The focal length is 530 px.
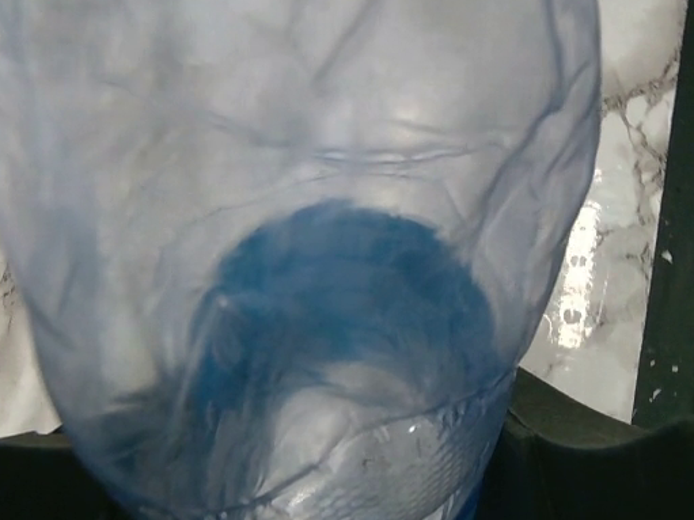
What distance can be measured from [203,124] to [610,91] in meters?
0.204

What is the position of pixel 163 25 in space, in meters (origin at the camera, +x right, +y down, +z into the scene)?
(-0.098, -0.126, 0.289)

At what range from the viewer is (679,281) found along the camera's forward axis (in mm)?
230

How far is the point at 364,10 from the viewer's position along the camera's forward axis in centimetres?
27.5

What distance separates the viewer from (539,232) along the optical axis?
0.239m

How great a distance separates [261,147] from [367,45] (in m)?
0.076

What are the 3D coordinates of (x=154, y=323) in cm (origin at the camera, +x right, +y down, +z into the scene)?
(-8.4, 2.8, 23.9)

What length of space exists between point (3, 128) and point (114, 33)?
0.252 ft

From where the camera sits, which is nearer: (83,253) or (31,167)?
(83,253)

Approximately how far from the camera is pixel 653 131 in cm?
24.6

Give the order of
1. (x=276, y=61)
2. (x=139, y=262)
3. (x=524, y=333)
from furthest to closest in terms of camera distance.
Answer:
(x=276, y=61), (x=139, y=262), (x=524, y=333)

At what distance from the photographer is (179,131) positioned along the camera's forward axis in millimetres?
271

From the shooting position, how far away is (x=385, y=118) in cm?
25.9

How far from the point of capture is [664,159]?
0.794ft

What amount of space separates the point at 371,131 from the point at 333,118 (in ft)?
0.067

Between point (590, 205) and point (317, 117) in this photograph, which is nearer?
point (590, 205)

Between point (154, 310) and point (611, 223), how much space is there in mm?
211

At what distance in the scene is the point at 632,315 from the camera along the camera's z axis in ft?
0.741

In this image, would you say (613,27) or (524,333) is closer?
(524,333)

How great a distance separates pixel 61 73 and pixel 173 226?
0.117m

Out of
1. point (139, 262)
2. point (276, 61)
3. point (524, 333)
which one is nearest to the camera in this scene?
point (524, 333)

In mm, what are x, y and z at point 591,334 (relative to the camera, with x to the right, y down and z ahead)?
(107, 33, 226)

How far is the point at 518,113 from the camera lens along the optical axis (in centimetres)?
24.7
